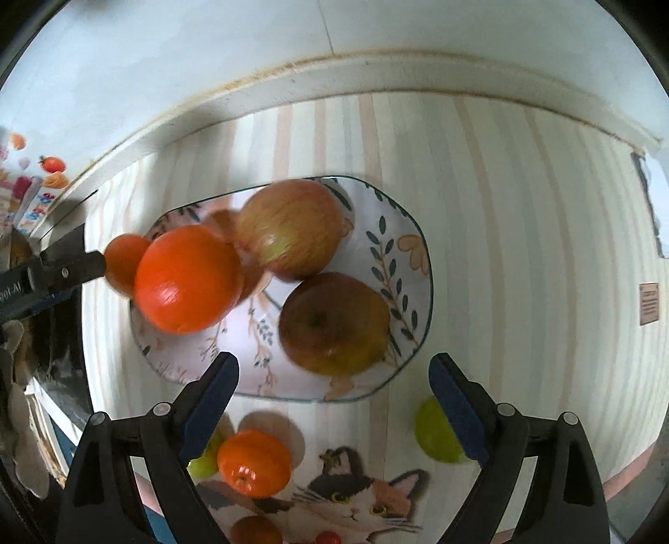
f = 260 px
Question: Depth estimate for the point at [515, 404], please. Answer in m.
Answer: The point at [515, 404] sits about 0.159 meters away.

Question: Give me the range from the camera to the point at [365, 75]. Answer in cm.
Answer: Maybe 18.1 centimeters.

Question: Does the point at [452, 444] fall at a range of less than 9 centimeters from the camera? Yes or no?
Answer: no

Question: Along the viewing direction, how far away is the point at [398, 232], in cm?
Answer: Approximately 16.8 centimeters.

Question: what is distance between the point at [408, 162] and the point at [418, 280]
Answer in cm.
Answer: Looks like 10.5 centimeters.

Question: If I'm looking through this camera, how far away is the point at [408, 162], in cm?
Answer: Around 19.2 centimeters.

